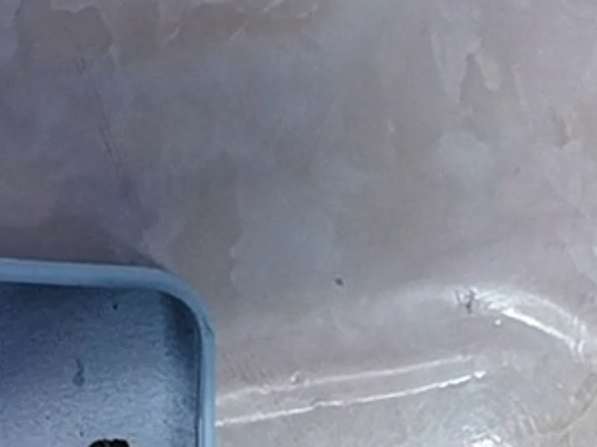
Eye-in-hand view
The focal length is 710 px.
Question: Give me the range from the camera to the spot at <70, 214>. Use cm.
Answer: around 14.5cm

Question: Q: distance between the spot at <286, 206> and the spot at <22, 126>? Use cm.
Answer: around 6.1cm

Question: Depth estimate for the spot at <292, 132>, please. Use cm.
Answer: around 16.1cm

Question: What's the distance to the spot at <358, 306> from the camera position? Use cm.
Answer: around 16.8cm

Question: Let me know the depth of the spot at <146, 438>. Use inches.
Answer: around 6.0in

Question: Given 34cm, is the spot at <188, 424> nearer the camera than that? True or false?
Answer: true

